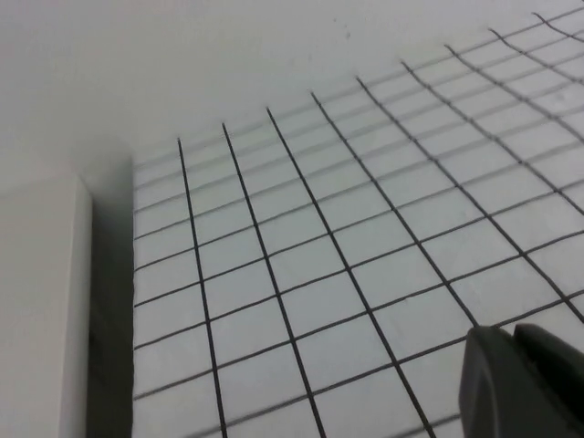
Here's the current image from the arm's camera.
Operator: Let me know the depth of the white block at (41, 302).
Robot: 17.6 inches.
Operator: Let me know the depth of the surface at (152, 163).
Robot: 22.4 inches.
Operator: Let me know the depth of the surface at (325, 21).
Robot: 21.5 inches.
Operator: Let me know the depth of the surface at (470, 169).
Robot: 16.7 inches.
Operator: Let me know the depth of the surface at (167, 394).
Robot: 13.5 inches.
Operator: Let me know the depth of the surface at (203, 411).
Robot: 12.8 inches.
